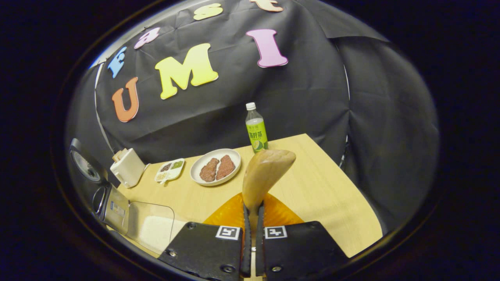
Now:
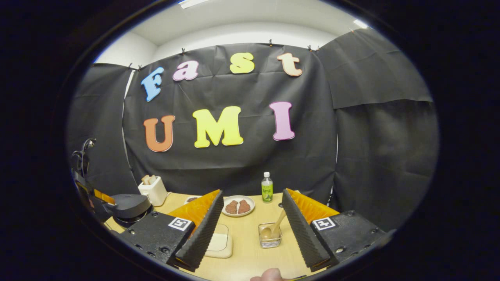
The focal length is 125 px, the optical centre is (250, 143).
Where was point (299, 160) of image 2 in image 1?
[300, 94]
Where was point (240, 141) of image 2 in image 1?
[215, 76]
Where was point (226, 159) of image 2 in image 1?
[201, 103]
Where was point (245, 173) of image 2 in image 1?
[229, 116]
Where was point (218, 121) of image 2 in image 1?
[183, 62]
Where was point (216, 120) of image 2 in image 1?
[181, 62]
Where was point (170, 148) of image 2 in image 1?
[137, 111]
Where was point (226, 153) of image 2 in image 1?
[199, 97]
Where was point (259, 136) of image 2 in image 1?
[238, 65]
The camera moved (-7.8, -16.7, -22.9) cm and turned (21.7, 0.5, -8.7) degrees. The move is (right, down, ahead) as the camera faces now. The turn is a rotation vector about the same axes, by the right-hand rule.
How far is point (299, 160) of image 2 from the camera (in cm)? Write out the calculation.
In image 1: (300, 94)
Lens distortion: too large to triangulate
Depth by eye ≈ 89.5 cm
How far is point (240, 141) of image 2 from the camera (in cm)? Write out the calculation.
In image 1: (215, 76)
Lens distortion: too large to triangulate
Depth by eye ≈ 88.1 cm
